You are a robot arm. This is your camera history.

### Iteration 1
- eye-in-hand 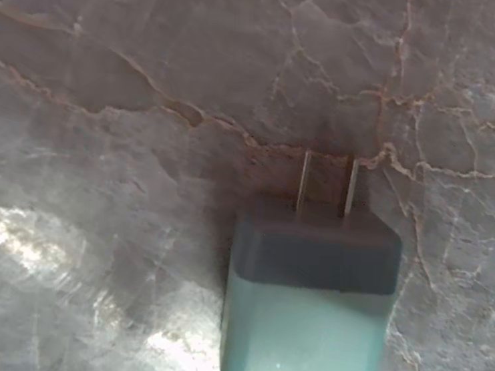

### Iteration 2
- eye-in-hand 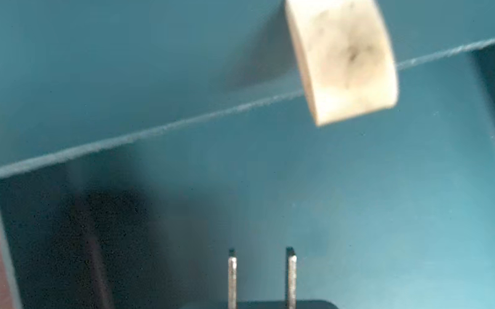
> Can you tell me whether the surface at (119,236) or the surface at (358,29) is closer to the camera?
surface at (358,29)
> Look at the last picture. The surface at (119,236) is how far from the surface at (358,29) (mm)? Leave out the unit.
134
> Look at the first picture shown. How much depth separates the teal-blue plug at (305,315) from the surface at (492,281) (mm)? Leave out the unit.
31
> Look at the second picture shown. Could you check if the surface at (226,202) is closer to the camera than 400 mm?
Yep
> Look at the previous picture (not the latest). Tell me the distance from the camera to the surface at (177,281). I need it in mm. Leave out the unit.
133
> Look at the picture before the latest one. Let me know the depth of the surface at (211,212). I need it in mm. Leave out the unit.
130
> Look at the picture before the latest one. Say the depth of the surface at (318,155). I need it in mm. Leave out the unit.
129
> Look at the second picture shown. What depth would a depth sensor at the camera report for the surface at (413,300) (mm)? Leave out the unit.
162
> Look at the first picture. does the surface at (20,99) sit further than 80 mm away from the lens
Yep
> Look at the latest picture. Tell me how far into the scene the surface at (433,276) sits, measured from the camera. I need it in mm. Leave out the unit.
163
